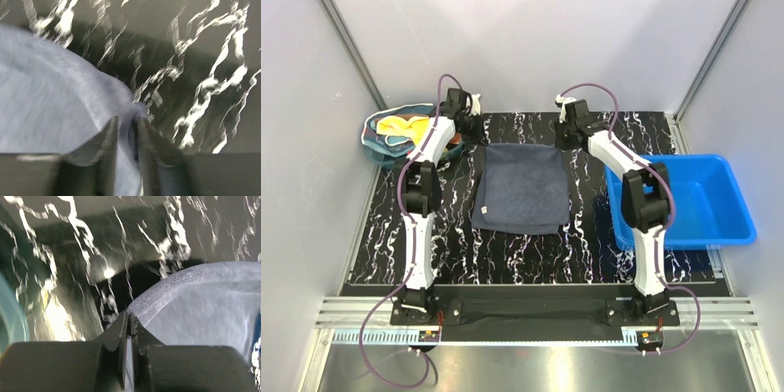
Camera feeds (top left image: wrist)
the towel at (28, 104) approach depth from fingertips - 7.7 centimeters
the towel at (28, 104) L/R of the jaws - Left
